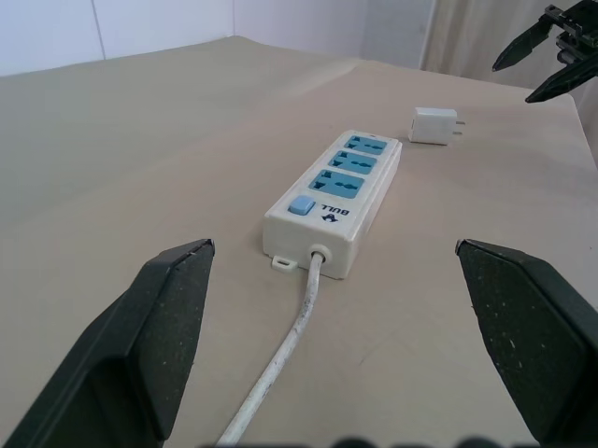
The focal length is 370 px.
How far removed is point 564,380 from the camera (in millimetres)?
62

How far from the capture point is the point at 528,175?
1.185 feet

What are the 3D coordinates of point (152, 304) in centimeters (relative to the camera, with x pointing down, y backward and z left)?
(1.4, -6.5, 2.6)

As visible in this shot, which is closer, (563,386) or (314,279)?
(563,386)

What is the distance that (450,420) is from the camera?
15.4 cm

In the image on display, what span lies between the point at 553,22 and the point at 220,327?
452mm

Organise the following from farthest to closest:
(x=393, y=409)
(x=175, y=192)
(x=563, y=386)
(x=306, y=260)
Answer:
(x=175, y=192)
(x=306, y=260)
(x=393, y=409)
(x=563, y=386)

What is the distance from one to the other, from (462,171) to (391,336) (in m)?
0.23

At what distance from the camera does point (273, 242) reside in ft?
0.74

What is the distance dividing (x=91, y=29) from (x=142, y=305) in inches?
30.07

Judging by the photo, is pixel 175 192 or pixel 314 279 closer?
pixel 314 279

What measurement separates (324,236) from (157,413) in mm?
150

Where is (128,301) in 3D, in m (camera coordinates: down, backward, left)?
(0.014, -0.066, 0.031)

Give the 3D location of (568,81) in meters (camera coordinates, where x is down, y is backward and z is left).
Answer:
(-0.147, -0.371, -0.275)

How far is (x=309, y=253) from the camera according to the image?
21.8 cm

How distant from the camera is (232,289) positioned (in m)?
0.21

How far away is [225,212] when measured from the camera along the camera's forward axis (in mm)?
281

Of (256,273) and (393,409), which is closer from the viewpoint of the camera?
(393,409)

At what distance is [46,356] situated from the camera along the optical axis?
0.17 metres

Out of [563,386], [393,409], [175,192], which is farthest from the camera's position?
[175,192]

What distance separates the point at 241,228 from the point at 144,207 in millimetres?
83

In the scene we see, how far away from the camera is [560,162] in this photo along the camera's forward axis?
388mm

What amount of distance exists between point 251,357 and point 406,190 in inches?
8.28
